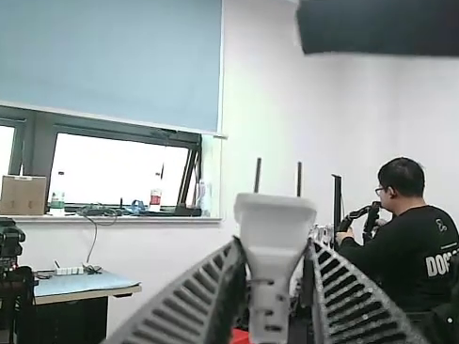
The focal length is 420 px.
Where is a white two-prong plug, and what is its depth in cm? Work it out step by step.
Location: (274, 222)
Endpoints: (262, 343), (276, 196)
Apparent span = sqrt((276 - 262)^2 + (343 - 196)^2) = 148 px
Actual span: about 4.1 cm
Depth = focal length * actual span / apparent span = 420 * 4.1 / 148 = 11.6 cm
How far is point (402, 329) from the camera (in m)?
0.088
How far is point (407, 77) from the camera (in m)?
2.696
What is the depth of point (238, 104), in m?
2.428
